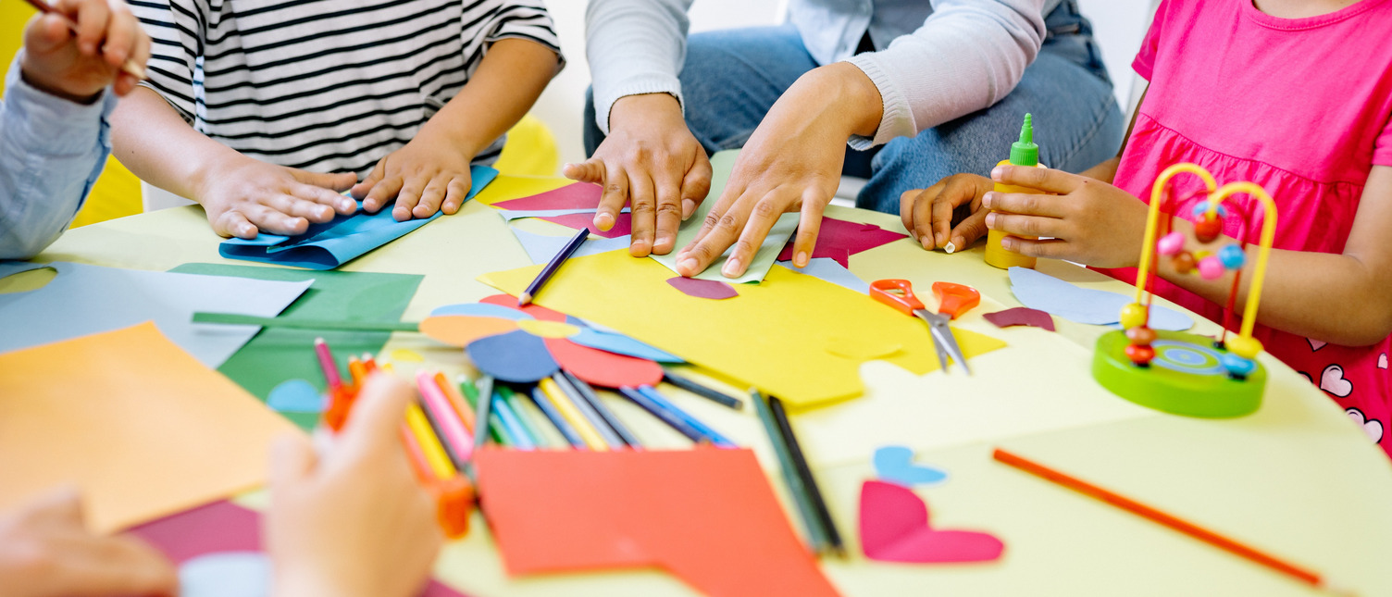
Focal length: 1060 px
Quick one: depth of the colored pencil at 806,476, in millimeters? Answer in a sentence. Along the camera's viewing axis, the colored pencil at 806,476 is 549 millimeters out.
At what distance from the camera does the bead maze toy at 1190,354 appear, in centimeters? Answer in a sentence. In this image, the depth of the bead maze toy at 1190,354 is roughly 66.4 centimeters.
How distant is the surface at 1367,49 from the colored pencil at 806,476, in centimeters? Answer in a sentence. The distance of the colored pencil at 806,476 from the surface at 1367,49 is about 67.8 centimeters.
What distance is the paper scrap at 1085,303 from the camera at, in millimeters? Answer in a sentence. The camera is separated from the paper scrap at 1085,303 by 790 millimeters.
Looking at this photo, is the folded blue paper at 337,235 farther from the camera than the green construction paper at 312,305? yes
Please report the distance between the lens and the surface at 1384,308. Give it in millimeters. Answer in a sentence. The surface at 1384,308 has a depth from the camera of 818 millimeters.
